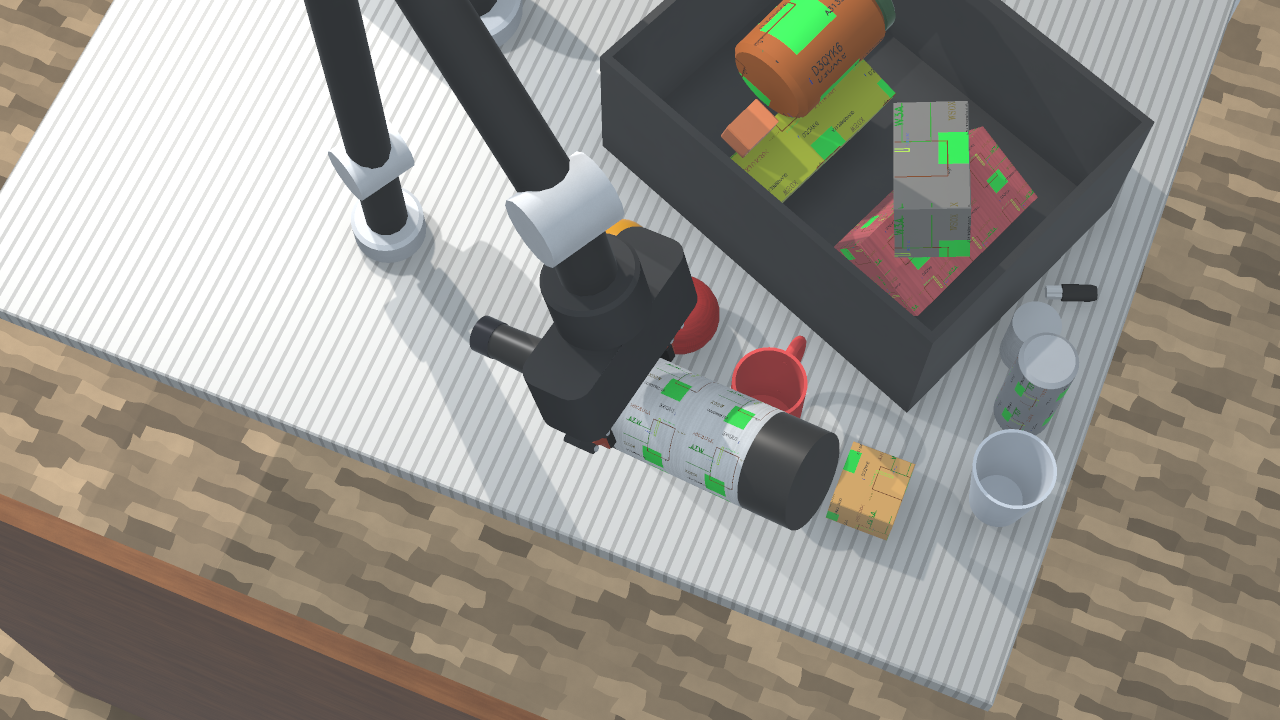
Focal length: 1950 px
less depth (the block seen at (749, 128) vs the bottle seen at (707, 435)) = the bottle
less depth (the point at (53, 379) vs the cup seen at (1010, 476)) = the cup seen at (1010, 476)
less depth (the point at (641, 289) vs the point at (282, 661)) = the point at (641, 289)
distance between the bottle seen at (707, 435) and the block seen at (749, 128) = 0.45 m
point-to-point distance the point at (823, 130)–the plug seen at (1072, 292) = 0.29 m
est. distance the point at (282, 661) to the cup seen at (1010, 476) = 0.67 m
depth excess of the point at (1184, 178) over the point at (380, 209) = 1.12 m
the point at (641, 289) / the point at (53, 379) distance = 1.69 m
